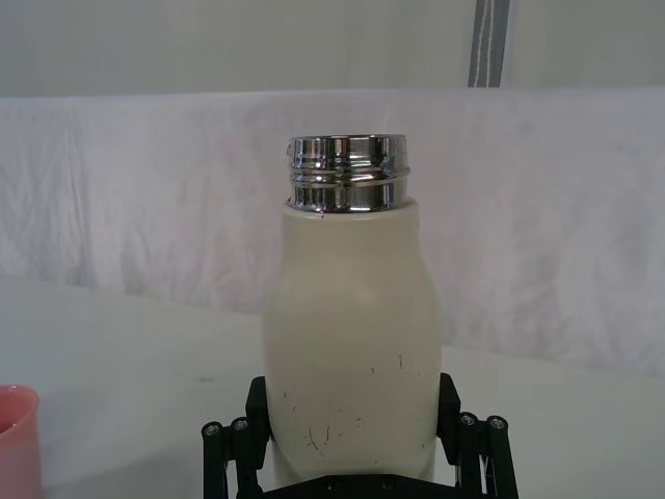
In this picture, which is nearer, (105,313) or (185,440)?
(185,440)

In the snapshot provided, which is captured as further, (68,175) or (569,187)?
(68,175)

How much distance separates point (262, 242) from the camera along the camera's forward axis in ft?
2.047

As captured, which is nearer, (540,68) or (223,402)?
(223,402)

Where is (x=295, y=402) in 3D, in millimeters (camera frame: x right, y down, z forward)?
(-13, 49, 136)

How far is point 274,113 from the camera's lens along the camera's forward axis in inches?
22.51

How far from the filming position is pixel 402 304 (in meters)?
0.127

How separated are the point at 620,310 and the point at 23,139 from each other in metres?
0.979

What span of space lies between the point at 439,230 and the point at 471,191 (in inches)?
2.49

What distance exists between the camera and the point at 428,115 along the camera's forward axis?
1.674 feet

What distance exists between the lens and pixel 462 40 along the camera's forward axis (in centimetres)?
68.3

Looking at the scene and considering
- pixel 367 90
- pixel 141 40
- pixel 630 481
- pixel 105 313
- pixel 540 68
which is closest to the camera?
pixel 630 481

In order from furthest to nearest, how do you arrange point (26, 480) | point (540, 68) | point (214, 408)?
point (540, 68), point (214, 408), point (26, 480)

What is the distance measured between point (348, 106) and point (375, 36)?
28.3cm

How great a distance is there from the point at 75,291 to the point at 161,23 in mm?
590

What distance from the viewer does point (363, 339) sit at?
0.407ft

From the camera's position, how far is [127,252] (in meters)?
0.713

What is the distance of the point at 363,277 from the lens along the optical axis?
124mm

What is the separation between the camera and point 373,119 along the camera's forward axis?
1.740ft

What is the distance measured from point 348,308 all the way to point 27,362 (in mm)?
491

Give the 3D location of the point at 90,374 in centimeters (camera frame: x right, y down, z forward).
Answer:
(-26.1, 12.7, 43.2)

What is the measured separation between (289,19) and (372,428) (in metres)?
0.827

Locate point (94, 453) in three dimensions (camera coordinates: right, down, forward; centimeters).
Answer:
(-19.3, 15.8, 32.3)
